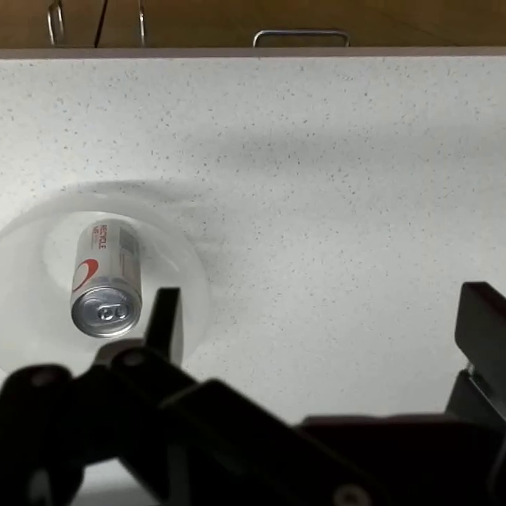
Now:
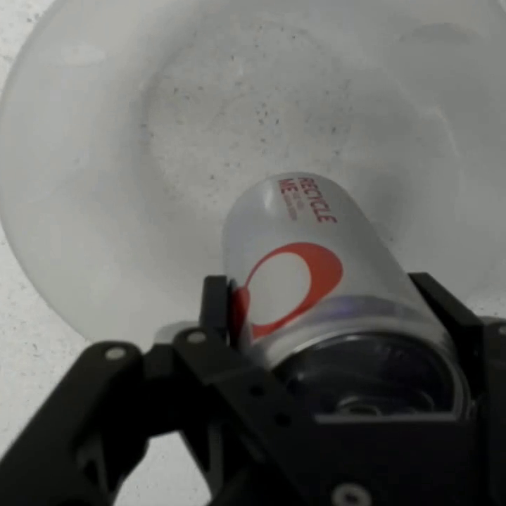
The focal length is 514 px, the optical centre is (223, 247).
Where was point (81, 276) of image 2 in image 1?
[16, 351]
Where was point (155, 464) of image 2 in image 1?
hidden
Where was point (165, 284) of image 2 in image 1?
[66, 344]
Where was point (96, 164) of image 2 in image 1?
[17, 290]
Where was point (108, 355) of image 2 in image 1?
on the gripper
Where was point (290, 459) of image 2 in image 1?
on the gripper
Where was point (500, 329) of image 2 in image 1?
[150, 364]
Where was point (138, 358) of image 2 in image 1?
on the gripper
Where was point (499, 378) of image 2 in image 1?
on the gripper
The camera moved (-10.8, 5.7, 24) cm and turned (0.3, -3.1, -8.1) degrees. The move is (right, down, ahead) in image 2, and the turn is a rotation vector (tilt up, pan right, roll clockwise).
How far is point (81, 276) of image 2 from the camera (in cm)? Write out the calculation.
Match in image 1: (16, 351)
Lens distortion: small
With the camera's turn undone = (16, 351) rotated by (-0.3, 3.1, 8.1) degrees = (35, 324)
Shift in y = 324 - 276 = 48 px
Pixels from centre = 324 - 247 = 77 px
Depth = (focal length · move down - pixels from centre · move ahead) / shift = (514 · 5.7 - 77 · 24) / 48 = (2929.8 - 1848) / 48 = 1081.8 / 48 = 22.5 cm
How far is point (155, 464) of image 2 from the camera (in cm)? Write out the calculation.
Match in image 1: hidden, so can't triangulate
Depth ≈ 42.4 cm
